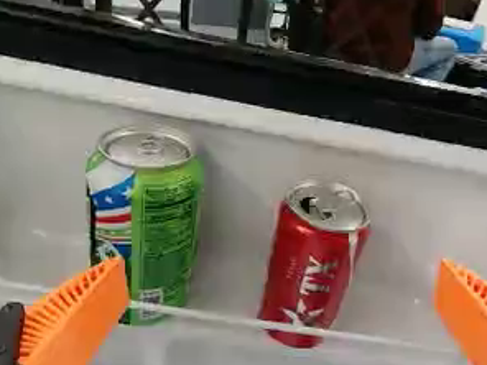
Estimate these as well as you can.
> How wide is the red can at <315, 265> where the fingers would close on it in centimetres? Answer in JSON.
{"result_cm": 4.8}
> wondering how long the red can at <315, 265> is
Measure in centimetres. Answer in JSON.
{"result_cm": 9.2}
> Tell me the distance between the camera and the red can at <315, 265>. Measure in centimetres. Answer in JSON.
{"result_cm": 22.4}
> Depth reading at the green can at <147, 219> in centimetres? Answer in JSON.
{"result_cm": 20.6}
